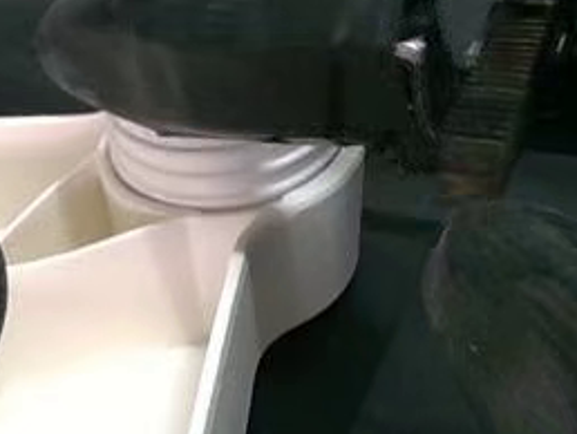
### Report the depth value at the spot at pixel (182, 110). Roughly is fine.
5 in or so.

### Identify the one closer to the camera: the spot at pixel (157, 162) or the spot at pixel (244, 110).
It looks like the spot at pixel (244, 110) is nearer.

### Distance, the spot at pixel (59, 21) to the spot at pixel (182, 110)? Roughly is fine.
I get 1 in.

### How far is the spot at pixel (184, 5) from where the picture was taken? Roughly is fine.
Looks like 5 in.

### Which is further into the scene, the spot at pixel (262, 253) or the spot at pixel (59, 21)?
The spot at pixel (262, 253) is the farther one.

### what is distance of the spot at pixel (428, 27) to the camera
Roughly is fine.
Roughly 5 in from the viewpoint.

